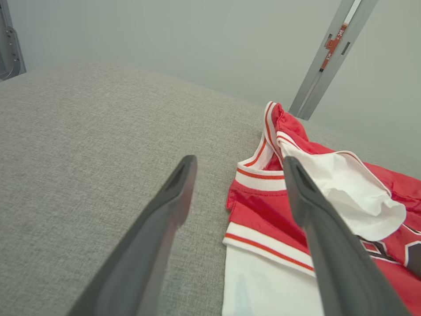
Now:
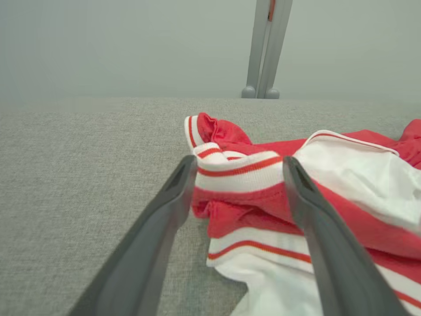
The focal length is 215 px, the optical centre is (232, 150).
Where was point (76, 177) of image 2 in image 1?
[195, 119]
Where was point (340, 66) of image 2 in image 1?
[369, 119]
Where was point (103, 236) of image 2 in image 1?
[213, 150]
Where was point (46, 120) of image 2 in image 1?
[170, 85]
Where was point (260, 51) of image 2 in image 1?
[308, 89]
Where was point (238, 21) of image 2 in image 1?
[298, 62]
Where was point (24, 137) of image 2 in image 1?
[160, 90]
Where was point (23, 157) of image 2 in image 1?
[162, 100]
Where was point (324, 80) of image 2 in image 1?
[353, 127]
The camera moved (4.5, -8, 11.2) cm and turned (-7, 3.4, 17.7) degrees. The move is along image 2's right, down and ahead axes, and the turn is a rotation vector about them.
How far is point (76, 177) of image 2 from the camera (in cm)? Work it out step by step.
Same point in image 1: (195, 119)
Lens distortion: small
Without the rotation = (195, 119) rotated by (7, -3.4, -17.7) degrees = (169, 107)
Shift in x = 169 − 76 = 93 px
Pixels from centre = 169 − 232 = -63 px
Depth = (focal length × move right − pixels from centre × move ahead) / shift = (215 × 4.5 − (-63) × 11.2) / 93 = (967.5 − (-705.6)) / 93 = 1673.1 / 93 = 18.0 cm
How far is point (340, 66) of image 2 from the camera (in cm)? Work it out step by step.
Same point in image 1: (369, 119)
Lens distortion: small
Without the rotation = (369, 119) rotated by (7, -3.4, -17.7) degrees = (337, 55)
Shift in y = 55 − 66 = -11 px
Pixels from centre = 55 − 150 = -95 px
Depth = (focal length × move down − pixels from centre × move ahead) / shift = (215 × (-8) − (-95) × 11.2) / (-11) = (-1720 − (-1064)) / (-11) = -656 / (-11) = 59.6 cm
